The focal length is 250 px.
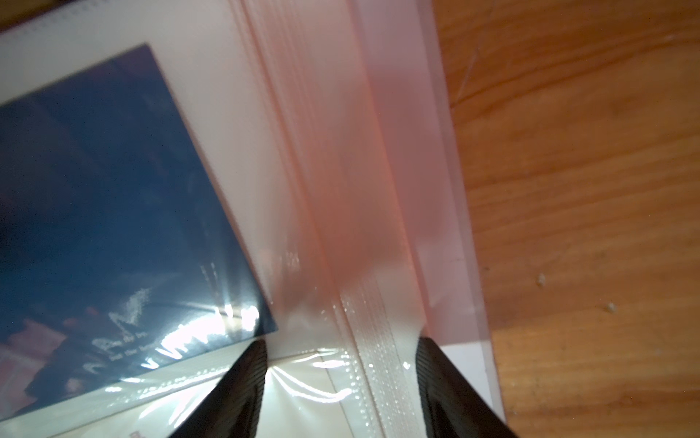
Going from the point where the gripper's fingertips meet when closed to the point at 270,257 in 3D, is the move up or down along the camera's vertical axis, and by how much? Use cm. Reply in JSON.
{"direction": "up", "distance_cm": 3.6}

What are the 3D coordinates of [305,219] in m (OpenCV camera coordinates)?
(-0.014, 0.001, 0.090)

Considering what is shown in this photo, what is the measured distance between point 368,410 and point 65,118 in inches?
5.99

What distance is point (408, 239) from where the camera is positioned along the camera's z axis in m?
0.091

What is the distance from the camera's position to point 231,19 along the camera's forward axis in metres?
0.074

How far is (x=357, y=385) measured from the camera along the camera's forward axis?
106 millimetres

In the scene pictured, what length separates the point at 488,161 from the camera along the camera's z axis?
0.084 m

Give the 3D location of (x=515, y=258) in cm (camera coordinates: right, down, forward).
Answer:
(6.4, 1.5, 9.1)

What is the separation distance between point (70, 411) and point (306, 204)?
0.137m

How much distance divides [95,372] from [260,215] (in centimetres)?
9.8

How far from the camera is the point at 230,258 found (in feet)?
0.305

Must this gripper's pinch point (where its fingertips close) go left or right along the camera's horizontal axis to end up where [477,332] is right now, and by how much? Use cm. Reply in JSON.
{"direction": "right", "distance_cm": 5.4}

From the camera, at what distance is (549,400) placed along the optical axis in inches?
4.16

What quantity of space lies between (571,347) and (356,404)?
0.299ft

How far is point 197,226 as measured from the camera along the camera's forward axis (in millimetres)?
89

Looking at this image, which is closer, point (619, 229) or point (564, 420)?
point (619, 229)

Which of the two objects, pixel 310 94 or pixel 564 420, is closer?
pixel 310 94

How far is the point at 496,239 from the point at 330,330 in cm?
7.2

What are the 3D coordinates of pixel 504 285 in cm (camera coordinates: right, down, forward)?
(6.2, 2.5, 9.4)

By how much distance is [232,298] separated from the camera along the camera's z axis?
0.097 m

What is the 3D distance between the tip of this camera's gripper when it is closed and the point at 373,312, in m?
0.019

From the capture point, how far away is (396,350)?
101mm

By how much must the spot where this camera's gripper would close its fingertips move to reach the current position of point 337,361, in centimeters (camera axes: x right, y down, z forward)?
(-0.3, 0.7, 0.8)

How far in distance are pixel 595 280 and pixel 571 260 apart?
1.3 centimetres

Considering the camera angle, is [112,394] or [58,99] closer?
[58,99]
